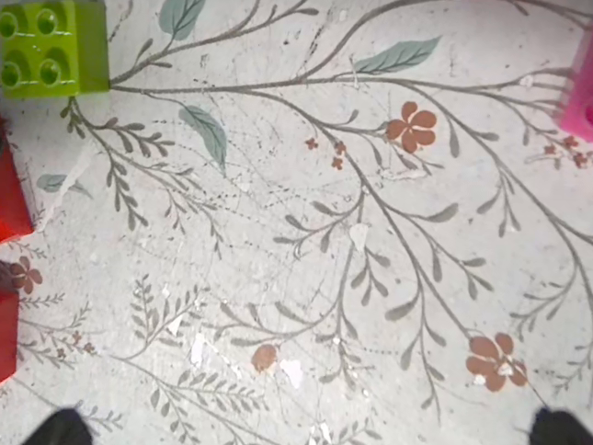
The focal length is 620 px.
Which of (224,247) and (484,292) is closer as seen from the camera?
(484,292)

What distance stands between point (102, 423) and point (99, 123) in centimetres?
10.8

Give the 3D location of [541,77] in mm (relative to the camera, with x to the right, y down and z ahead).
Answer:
(77, -43, 187)

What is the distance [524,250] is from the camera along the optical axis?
0.656ft

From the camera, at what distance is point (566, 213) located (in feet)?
0.636

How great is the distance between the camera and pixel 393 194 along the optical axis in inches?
8.20

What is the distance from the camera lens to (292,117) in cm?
21.3

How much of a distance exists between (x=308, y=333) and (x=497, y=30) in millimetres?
116

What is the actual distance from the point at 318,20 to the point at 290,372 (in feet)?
0.381

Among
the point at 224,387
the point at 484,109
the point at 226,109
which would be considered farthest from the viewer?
the point at 224,387

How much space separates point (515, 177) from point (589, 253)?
0.031 meters

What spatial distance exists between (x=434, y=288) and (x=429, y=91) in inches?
2.40

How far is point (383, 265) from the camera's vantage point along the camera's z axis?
8.45 inches

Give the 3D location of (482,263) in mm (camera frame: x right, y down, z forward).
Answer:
(60, 11, 205)

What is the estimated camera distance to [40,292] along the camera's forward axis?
0.257m

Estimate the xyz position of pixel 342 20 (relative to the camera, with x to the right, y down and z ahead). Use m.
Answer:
(0.015, -0.064, 0.200)

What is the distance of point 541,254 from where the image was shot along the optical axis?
0.653ft

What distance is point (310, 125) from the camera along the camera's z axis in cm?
21.1

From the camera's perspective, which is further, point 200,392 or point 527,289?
point 200,392

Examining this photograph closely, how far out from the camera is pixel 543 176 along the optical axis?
0.634ft

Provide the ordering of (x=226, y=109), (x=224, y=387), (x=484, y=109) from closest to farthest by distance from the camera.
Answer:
(x=484, y=109)
(x=226, y=109)
(x=224, y=387)

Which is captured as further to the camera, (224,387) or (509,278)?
(224,387)

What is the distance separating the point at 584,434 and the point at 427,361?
129mm
